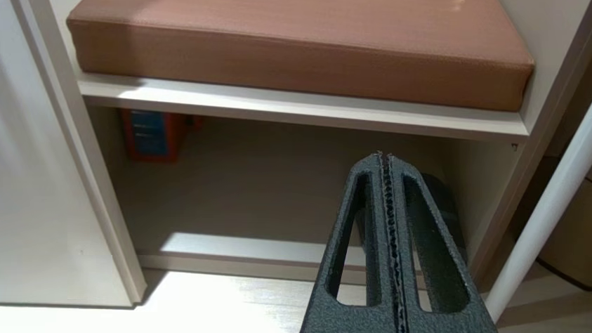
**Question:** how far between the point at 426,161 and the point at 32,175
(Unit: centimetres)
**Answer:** 83.0 centimetres

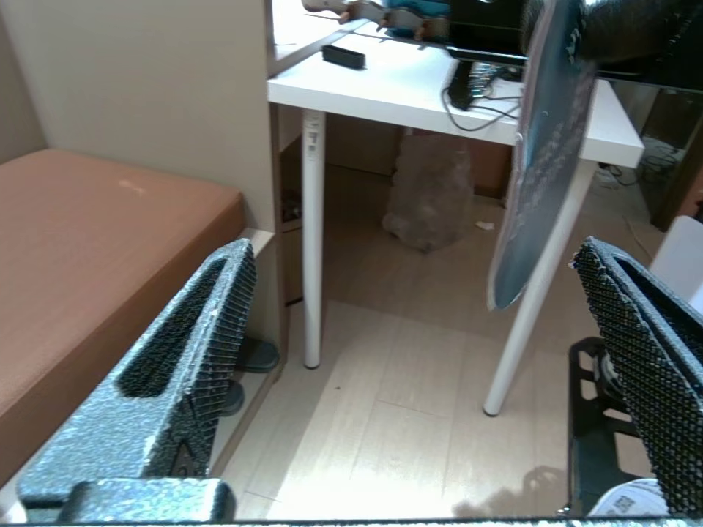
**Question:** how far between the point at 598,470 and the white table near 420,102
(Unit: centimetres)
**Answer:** 56.4 centimetres

